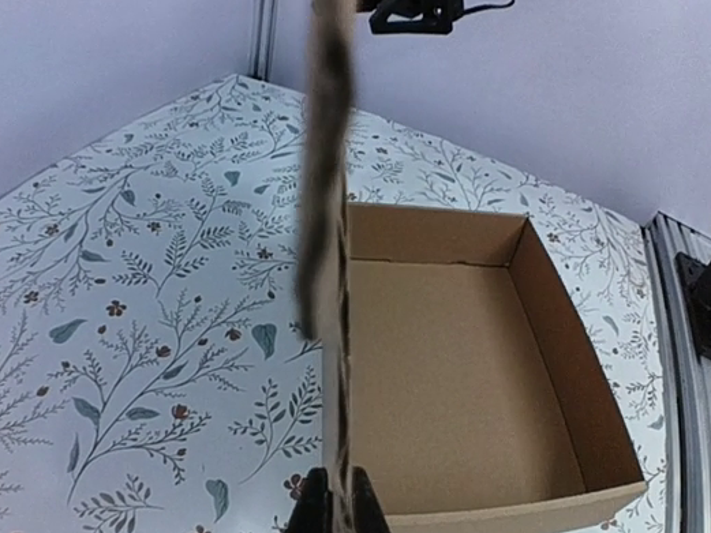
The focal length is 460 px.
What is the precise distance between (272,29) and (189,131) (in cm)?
30.2

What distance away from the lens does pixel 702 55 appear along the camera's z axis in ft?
1.609

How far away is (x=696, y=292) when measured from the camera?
47.9 centimetres

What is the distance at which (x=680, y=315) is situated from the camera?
1.535 ft

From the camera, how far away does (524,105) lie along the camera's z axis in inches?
25.55

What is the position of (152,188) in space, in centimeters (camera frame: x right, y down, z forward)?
(-21.8, -8.3, 46.2)

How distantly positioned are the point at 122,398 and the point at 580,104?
26.85 inches

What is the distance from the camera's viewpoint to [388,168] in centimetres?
57.6

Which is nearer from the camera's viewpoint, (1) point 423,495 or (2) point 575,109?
(1) point 423,495

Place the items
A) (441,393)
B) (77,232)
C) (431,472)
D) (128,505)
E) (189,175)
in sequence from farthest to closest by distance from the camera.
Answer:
(189,175) > (77,232) > (441,393) > (431,472) > (128,505)

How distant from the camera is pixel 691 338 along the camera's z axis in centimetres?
43.9

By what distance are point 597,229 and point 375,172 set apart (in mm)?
307

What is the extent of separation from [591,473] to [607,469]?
0.016m

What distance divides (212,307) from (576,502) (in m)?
0.296

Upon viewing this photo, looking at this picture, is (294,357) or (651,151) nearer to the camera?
(294,357)

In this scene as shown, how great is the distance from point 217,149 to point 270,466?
0.398 m

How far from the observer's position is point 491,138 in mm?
701

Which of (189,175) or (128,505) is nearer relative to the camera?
(128,505)

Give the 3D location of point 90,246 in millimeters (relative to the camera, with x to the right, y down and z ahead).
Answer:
(-245, -17, 383)

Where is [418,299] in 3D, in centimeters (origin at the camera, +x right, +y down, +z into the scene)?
(5.3, 2.8, 39.4)

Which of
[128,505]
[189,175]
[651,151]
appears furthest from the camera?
[651,151]

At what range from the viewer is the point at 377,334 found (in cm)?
36.1

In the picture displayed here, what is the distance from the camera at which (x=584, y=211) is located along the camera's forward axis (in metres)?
0.598
